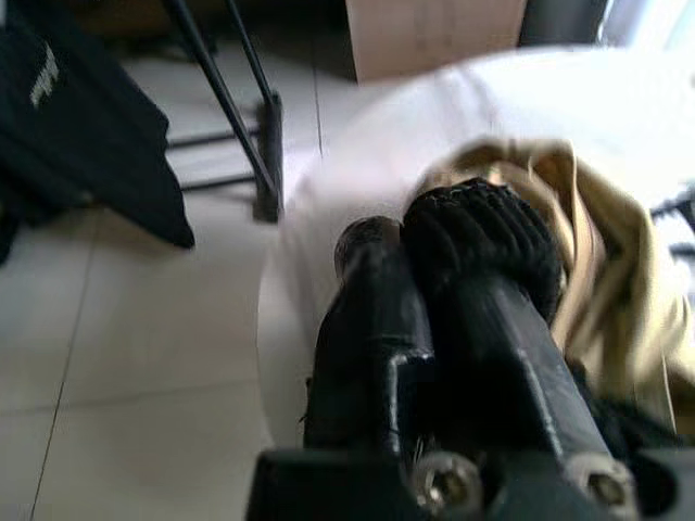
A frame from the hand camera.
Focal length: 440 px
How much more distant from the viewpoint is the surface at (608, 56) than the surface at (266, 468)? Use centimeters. 33.5
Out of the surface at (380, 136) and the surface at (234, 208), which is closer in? surface at (380, 136)
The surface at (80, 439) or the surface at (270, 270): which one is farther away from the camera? surface at (80, 439)
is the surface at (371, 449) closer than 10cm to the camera Yes.
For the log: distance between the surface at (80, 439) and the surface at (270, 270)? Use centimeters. 73.8
